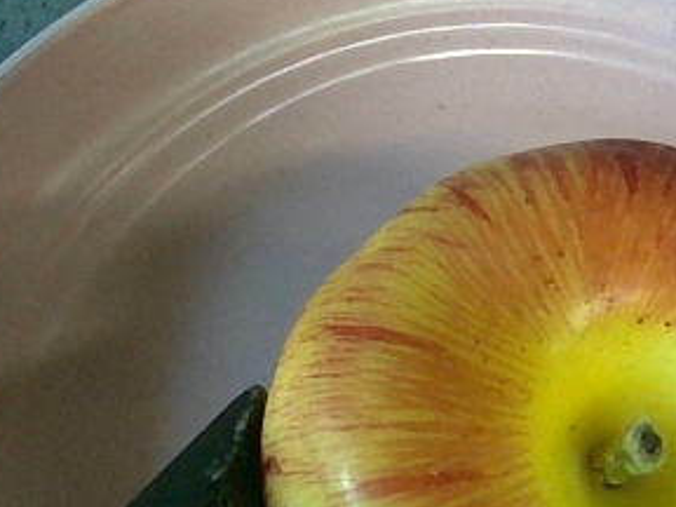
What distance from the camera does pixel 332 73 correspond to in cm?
16.0

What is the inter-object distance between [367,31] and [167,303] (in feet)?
0.183

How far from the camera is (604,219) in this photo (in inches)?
3.34

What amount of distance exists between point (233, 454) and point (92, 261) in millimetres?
72

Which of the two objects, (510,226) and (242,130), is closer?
(510,226)

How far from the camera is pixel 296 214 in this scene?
0.516ft

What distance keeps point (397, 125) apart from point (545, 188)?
0.076 metres

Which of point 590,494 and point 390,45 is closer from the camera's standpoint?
point 590,494

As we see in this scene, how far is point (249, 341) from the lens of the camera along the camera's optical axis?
0.150m

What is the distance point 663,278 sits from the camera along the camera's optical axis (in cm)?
8.2

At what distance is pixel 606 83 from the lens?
161 millimetres

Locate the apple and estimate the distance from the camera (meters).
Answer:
(611, 451), 0.079 meters

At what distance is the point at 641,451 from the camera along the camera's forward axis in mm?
78

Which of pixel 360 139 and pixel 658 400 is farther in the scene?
pixel 360 139

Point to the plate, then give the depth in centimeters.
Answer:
(92,238), 15.0 centimeters

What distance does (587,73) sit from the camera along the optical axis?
0.161 meters

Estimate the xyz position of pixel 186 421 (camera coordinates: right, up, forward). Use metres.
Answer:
(-0.022, -0.025, 0.146)

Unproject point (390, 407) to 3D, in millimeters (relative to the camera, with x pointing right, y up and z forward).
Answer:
(5, -13, 80)
